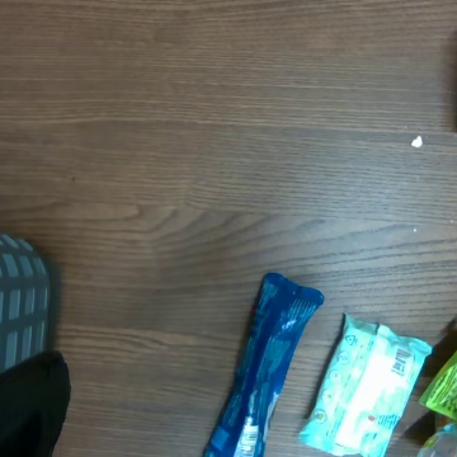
[request] Quick one: lateral offset from the jaws to the teal packet seen at column 377, row 359?
[reply] 9 cm right or so.
[request] left/right distance from the fingertips to the long blue packet seen at column 291, row 302
[reply] 1 cm right to line up with the long blue packet seen at column 291, row 302.
[request] If the end effector travels 42 cm straight along where it's pointed, does it stop short of the long blue packet seen at column 291, row 302? Reply YES or NO.
[reply] NO
[request] Where along the depth axis is the teal packet seen at column 377, row 359, counting from the camera?
[reply] The teal packet seen at column 377, row 359 sits about 37 cm away.
